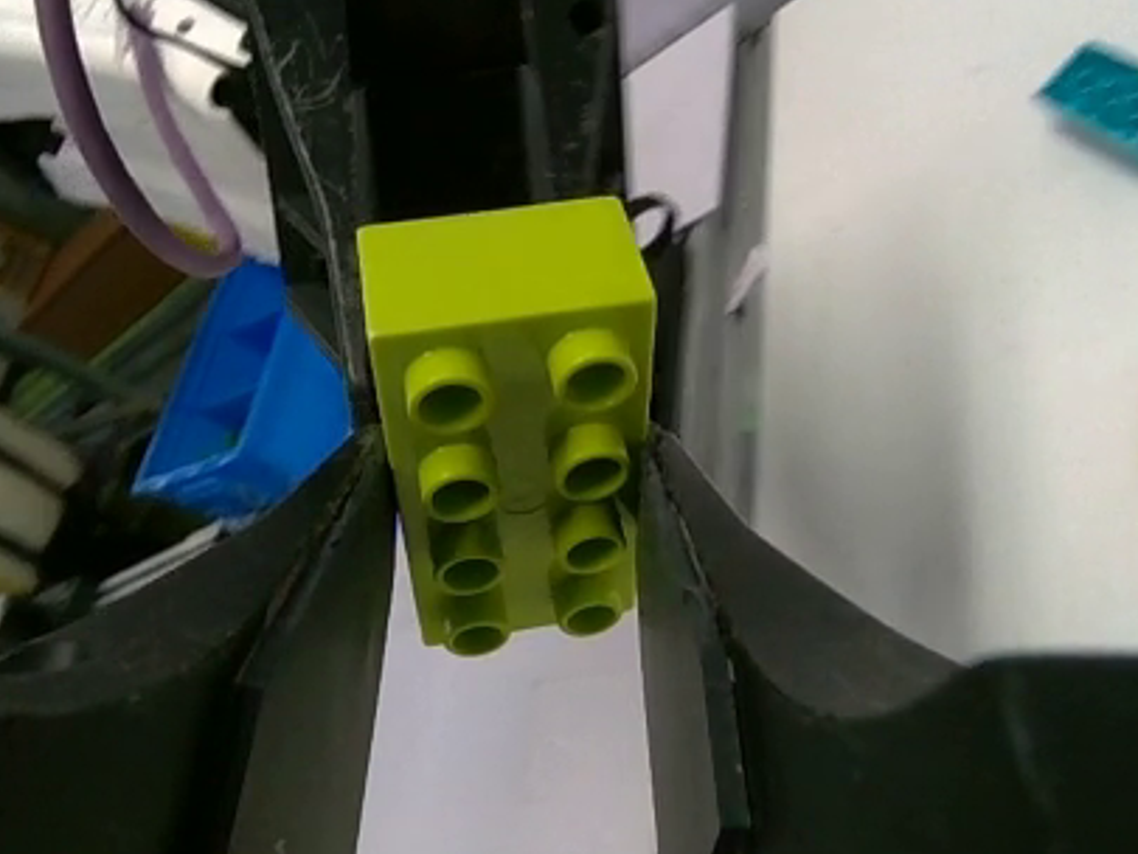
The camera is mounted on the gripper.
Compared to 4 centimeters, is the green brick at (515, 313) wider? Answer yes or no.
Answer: no
